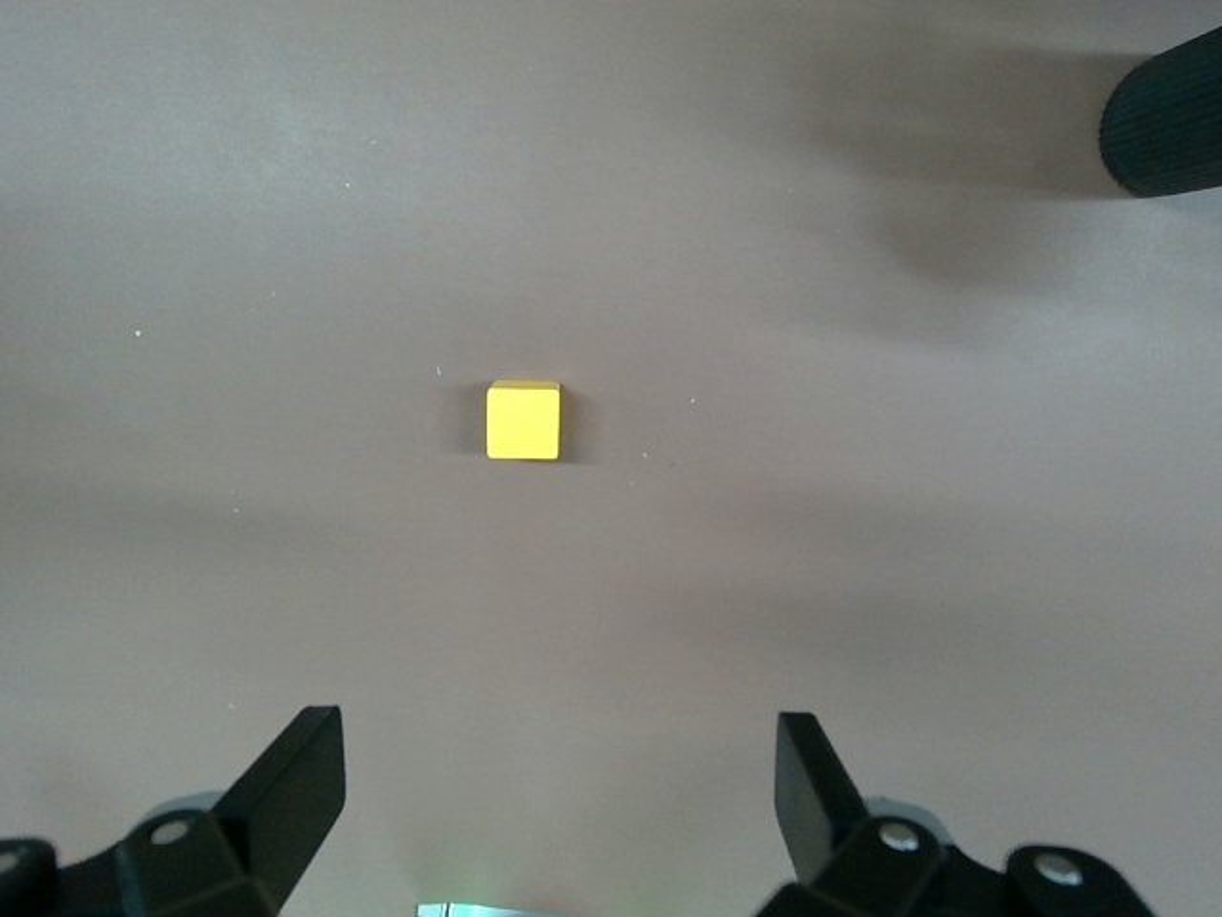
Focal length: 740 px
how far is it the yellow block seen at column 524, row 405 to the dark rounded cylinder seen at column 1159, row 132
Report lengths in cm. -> approximately 43.3 centimeters
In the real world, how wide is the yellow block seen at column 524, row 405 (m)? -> approximately 0.049 meters
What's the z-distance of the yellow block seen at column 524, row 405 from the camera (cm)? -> approximately 50.8 centimeters
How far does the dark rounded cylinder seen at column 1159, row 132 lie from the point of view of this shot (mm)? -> approximately 450 millimeters
